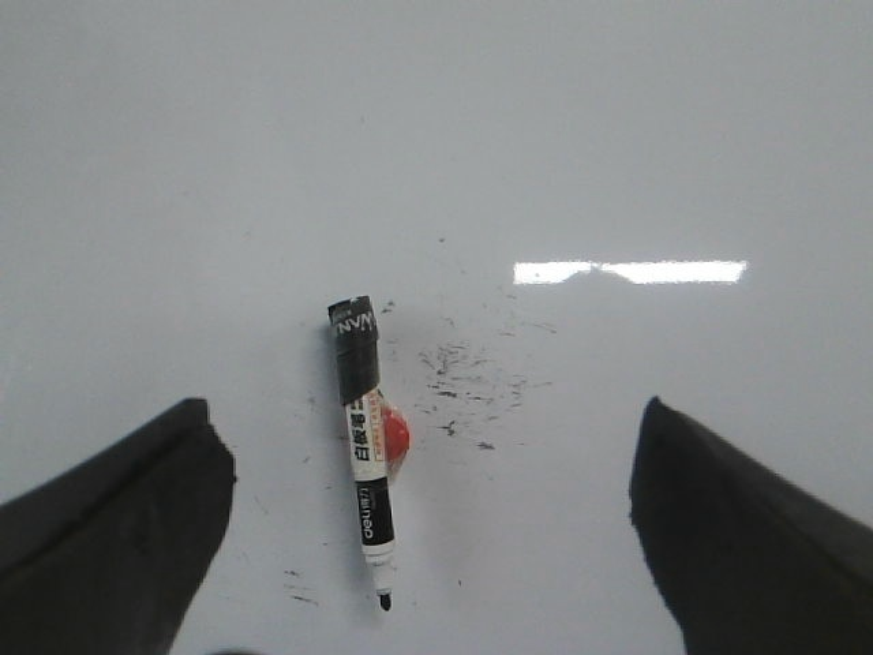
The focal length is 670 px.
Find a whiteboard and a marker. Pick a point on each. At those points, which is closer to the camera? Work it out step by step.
Whiteboard: at (223, 169), depth ≈ 32.9 cm
Marker: at (352, 319), depth ≈ 29.6 cm
Depths: 29.6 < 32.9
Closer to the camera: marker
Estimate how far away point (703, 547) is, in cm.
9.1
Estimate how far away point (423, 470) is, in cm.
32.4
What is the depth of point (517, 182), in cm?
32.1
